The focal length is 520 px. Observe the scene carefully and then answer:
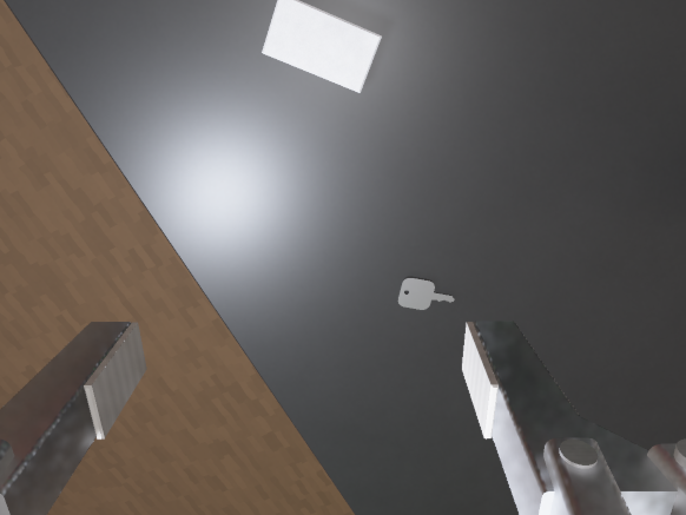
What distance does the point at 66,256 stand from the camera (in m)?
1.22

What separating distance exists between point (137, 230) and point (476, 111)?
0.99 metres

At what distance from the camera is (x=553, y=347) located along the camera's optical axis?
445mm

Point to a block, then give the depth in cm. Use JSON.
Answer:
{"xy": [321, 43], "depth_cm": 33.1}

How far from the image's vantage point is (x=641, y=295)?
424 mm

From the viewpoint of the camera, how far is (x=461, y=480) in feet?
1.66

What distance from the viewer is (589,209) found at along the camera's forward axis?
0.40 meters

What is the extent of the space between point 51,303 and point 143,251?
276 millimetres

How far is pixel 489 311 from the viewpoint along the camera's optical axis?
1.415 ft

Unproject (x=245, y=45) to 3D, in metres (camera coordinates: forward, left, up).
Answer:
(0.351, 0.065, 0.142)

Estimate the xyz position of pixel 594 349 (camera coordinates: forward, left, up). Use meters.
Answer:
(0.445, -0.217, -0.079)

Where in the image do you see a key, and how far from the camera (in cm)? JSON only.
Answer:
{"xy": [420, 294], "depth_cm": 42.2}

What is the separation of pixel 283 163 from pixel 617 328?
0.31 m

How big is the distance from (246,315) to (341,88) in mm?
196

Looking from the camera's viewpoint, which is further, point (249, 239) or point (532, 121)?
point (249, 239)

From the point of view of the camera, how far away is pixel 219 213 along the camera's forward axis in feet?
1.31

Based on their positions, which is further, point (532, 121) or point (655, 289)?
point (655, 289)

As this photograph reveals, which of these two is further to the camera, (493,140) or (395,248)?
(395,248)

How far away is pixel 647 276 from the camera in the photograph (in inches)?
16.42
